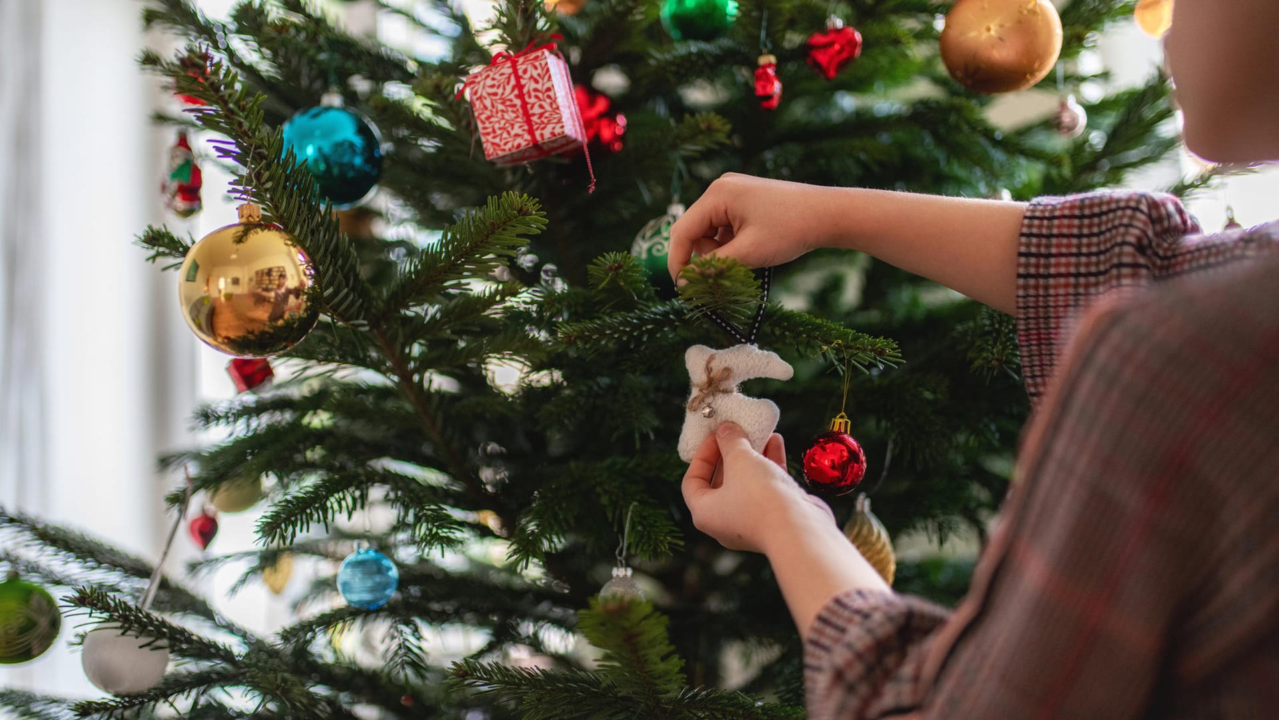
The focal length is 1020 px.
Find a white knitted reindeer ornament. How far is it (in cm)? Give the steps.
Pixel: (727, 396)
Edges: (679, 457), (767, 350)
Size in the image = √((767 − 679)² + (457 − 350)²) = 139 px
Physical size ≈ 7.3 cm
Depth = focal length × physical size ÷ size in the image = 1020 × 7.3 ÷ 139 = 53.6 cm
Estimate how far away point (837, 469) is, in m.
0.560
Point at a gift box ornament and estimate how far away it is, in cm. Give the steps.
Pixel: (526, 107)
Edges: (499, 53), (592, 185)
Size in the image = √((592 − 499)² + (185 − 53)²) = 161 px
Physical size ≈ 9.6 cm
Depth = focal length × physical size ÷ size in the image = 1020 × 9.6 ÷ 161 = 60.8 cm
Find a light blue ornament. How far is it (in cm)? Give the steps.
Pixel: (336, 150)
Edges: (307, 111), (368, 195)
Size in the image = √((368 − 307)² + (195 − 111)²) = 104 px
Physical size ≈ 7.0 cm
Depth = focal length × physical size ÷ size in the image = 1020 × 7.0 ÷ 104 = 68.7 cm
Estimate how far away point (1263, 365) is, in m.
0.317
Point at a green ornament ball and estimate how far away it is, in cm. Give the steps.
Pixel: (656, 243)
Edges: (649, 278), (674, 203)
Size in the image = √((674 − 649)² + (278 − 203)²) = 79 px
Physical size ≈ 5.1 cm
Depth = focal length × physical size ÷ size in the image = 1020 × 5.1 ÷ 79 = 65.8 cm
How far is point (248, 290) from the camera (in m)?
0.555
